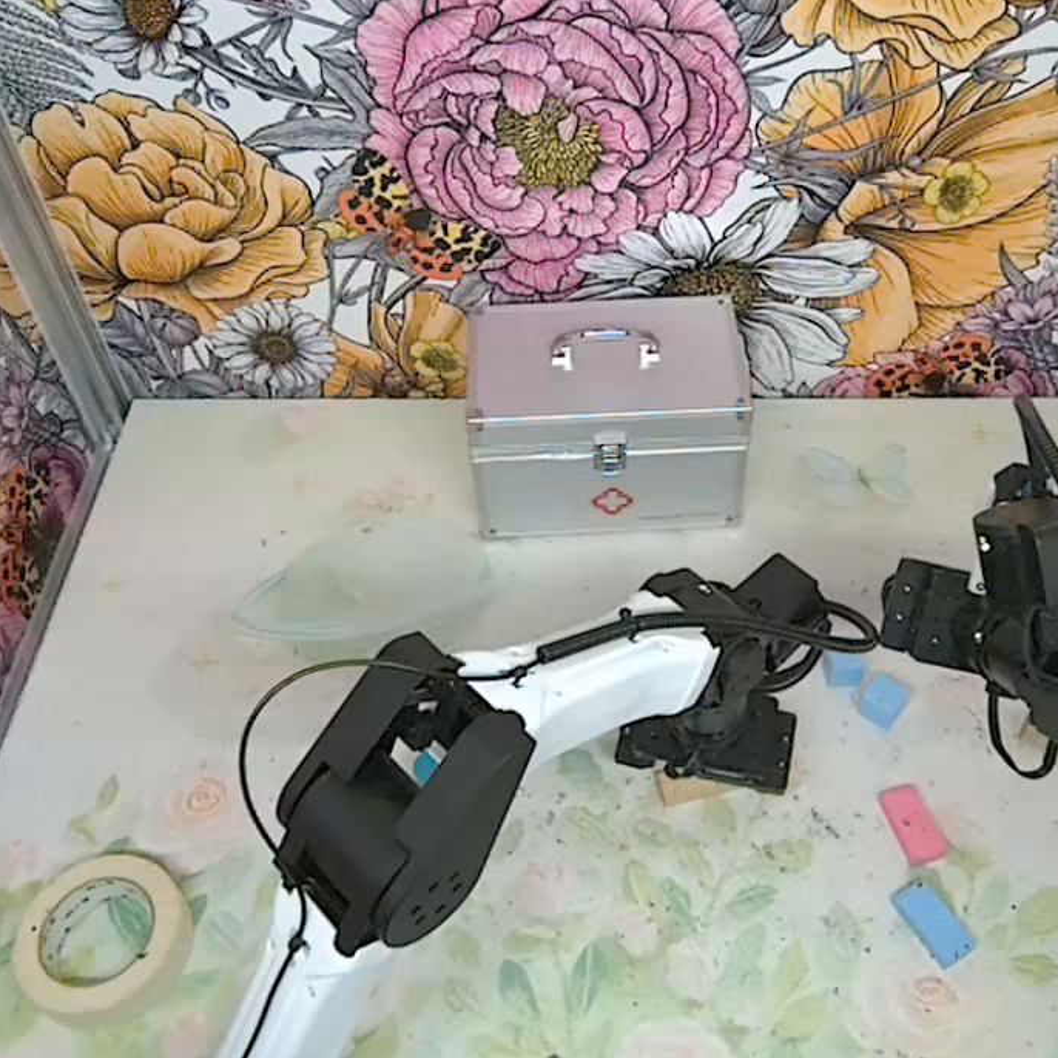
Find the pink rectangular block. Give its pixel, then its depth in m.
(924, 841), 0.926 m
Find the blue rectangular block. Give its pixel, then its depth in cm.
(947, 940), 87.7 cm
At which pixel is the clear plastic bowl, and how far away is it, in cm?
(378, 577), 111.2 cm
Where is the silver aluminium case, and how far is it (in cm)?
(603, 420), 102.1 cm
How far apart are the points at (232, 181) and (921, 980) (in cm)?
88.1
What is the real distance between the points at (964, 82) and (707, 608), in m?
0.560
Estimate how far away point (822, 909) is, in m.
0.898
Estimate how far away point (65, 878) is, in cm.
87.6
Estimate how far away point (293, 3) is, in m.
0.937
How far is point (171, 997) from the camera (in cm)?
84.4
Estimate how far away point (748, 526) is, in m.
1.136
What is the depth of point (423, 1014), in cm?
84.6
